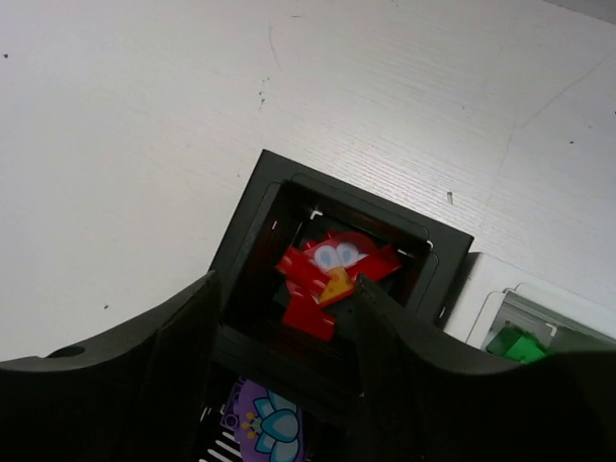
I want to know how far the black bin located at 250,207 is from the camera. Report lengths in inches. 7.6
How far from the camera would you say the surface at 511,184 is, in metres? 0.299
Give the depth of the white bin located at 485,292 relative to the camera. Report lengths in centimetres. 17.3
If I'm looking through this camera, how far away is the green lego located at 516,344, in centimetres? 23.5
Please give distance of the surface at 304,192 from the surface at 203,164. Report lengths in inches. 6.6
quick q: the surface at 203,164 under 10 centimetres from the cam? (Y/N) N.
